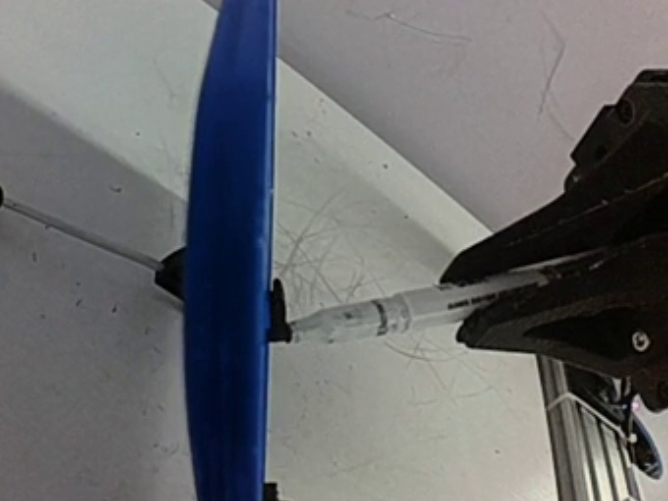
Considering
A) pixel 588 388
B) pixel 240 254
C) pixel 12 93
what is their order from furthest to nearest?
pixel 588 388 > pixel 12 93 > pixel 240 254

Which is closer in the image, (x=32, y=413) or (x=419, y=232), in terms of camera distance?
(x=32, y=413)

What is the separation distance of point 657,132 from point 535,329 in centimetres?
6.8

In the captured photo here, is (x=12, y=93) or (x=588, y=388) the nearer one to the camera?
(x=12, y=93)

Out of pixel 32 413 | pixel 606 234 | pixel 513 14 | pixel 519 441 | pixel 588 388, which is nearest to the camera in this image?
pixel 606 234

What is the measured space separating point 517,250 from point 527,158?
2.065ft

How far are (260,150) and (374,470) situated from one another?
1.045ft

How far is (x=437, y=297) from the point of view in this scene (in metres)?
0.164

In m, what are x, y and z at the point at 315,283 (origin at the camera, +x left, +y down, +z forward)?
(0.012, 0.022, 0.435)

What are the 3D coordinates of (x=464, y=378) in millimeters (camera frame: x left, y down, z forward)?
(-96, 93, 478)

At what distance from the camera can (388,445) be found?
366 millimetres

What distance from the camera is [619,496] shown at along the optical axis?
0.484 meters

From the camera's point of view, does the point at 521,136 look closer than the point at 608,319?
No

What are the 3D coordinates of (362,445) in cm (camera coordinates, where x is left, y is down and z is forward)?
(-1.7, 10.5, 35.2)

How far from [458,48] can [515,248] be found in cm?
60.2

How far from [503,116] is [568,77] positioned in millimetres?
90

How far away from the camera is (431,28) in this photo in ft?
2.359

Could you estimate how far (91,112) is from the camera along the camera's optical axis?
0.398 meters

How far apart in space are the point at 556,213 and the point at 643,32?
24.93 inches

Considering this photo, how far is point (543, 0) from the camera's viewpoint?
0.689 m

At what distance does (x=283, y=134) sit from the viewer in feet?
1.882

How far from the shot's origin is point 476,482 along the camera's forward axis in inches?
15.58

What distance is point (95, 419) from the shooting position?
0.250 m
